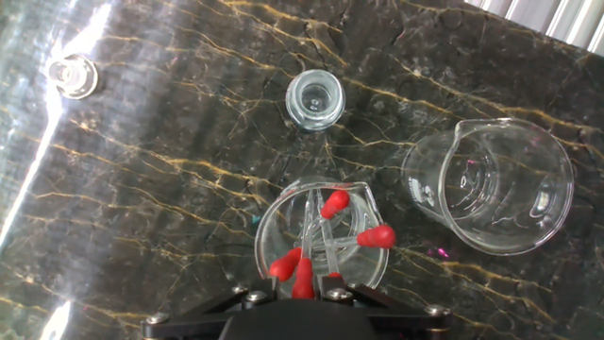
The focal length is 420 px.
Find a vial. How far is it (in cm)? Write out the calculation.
Pixel: (315, 97)
Endpoints: (298, 75), (331, 124)
Apparent size = sqrt((331 - 298)^2 + (124 - 75)^2) = 59 px
True size: about 4.3 cm
Depth = focal length * true size / apparent size = 420 * 4.3 / 59 = 30.6 cm
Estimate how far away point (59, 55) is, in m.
0.368
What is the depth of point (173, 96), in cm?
36.9
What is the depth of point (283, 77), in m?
0.369
